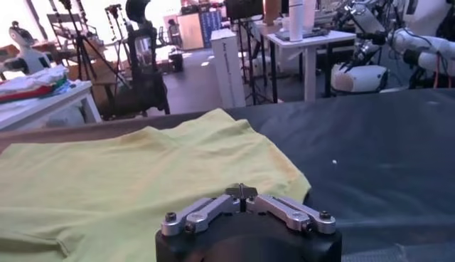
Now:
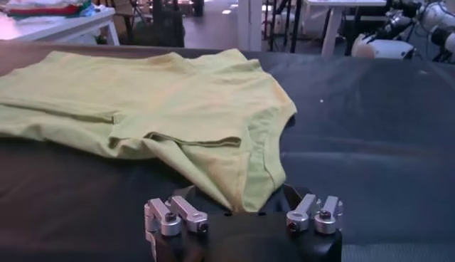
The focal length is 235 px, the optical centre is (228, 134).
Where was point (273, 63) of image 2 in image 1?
[263, 119]
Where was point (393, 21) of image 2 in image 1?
[363, 50]
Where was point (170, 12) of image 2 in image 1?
[149, 74]
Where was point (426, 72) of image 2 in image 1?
[436, 102]
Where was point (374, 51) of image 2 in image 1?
[352, 78]
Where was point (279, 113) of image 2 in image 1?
[288, 192]
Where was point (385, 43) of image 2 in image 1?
[361, 69]
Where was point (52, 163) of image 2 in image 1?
out of view
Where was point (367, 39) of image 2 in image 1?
[343, 69]
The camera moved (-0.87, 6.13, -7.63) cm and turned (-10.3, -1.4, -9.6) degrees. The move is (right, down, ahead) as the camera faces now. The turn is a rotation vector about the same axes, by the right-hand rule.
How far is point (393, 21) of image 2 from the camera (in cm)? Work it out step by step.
Match in image 1: (363, 50)
Lens distortion: small
Corrected for the turn = (363, 50) rotated by (10.3, 1.4, 9.6) degrees = (399, 24)
Shift in x = 399 − 393 = 6 px, too small to triangulate
Depth ≈ 171.5 cm
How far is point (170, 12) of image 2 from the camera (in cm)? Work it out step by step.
Match in image 1: (149, 74)
Lens distortion: small
Corrected for the turn = (149, 74) rotated by (10.3, 1.4, 9.6) degrees = (165, 14)
Shift in x = 165 − 170 = -5 px, too small to triangulate
Depth ≈ 186.9 cm
